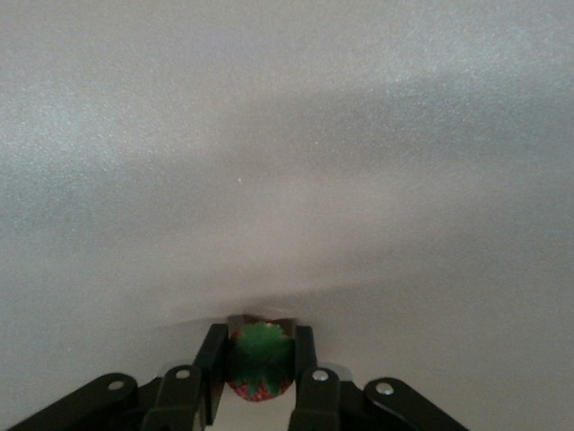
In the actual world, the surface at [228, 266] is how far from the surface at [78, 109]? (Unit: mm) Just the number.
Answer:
84
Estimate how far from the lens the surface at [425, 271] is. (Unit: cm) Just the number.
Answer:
15.9
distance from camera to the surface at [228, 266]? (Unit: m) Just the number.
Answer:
0.155
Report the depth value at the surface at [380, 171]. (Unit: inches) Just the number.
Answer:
5.9
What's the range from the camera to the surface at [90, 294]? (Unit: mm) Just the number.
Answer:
156
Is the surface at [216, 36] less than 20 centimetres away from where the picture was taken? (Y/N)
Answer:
Y
